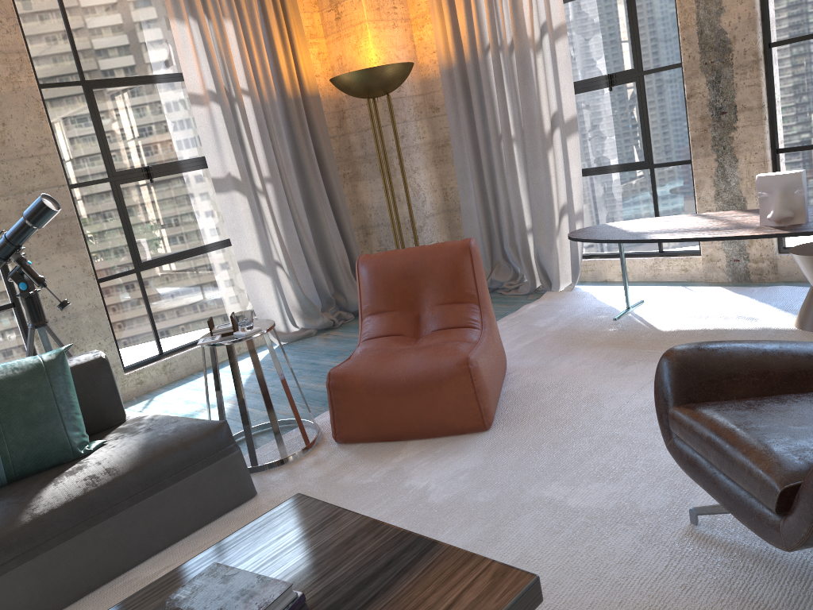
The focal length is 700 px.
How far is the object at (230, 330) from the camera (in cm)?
324.6
